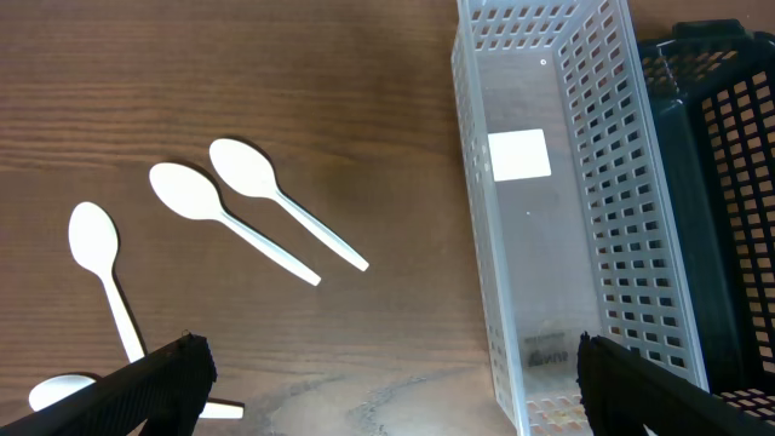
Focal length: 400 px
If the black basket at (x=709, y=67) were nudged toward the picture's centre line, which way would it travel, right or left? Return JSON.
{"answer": "left"}
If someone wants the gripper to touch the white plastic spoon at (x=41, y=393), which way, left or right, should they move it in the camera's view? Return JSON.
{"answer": "left"}
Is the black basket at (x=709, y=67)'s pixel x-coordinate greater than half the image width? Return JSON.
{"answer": "yes"}
